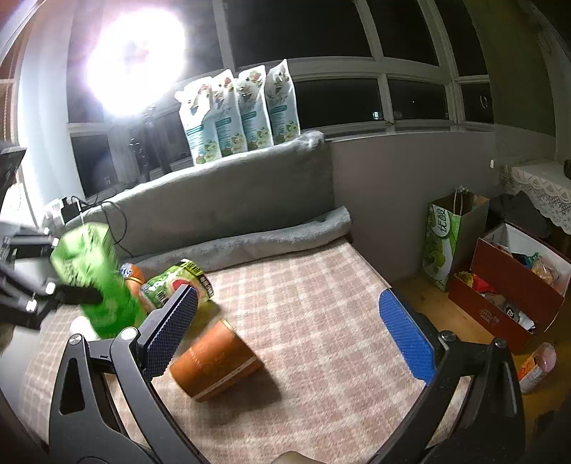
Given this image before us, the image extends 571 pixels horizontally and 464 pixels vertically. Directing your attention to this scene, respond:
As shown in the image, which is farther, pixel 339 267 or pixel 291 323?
pixel 339 267

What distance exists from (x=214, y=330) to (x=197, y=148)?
43.4 cm

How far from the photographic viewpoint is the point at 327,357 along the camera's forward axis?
20.9 cm

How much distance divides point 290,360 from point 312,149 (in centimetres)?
35.9

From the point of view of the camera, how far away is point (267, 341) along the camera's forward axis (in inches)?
9.78

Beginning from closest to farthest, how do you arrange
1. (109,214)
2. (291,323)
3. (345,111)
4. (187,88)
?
(291,323)
(109,214)
(187,88)
(345,111)

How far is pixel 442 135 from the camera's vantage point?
44.0cm

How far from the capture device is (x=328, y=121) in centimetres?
114.3

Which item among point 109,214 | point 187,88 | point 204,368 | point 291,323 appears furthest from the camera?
point 187,88

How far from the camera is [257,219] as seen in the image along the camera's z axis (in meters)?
0.448

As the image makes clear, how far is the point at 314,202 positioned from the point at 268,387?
0.356 m

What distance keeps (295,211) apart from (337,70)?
40.70 inches

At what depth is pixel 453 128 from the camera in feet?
3.923

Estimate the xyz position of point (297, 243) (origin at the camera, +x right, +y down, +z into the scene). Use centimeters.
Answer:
(2.1, 3.2, 40.4)

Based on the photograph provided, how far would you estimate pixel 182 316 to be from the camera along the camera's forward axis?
0.090 meters

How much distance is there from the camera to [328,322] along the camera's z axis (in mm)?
258

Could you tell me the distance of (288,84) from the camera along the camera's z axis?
1.490 ft

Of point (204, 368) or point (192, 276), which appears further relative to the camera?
point (192, 276)

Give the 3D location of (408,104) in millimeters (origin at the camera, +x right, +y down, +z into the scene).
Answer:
(804, -803, 1122)

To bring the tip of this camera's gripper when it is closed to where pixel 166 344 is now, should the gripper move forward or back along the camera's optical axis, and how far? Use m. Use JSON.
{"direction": "back", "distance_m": 0.057}

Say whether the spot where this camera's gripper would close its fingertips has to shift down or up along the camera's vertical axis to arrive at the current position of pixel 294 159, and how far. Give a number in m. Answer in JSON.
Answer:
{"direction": "up", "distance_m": 0.167}

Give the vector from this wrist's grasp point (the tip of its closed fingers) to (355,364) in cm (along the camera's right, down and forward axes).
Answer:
(7.2, 11.1, 6.3)

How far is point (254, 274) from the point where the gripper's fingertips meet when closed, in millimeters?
268

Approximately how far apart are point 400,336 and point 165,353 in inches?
4.03

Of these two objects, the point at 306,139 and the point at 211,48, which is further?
the point at 211,48

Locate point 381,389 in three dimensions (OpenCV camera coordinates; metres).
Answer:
(0.093, 0.160, 0.156)

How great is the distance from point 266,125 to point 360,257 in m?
0.366
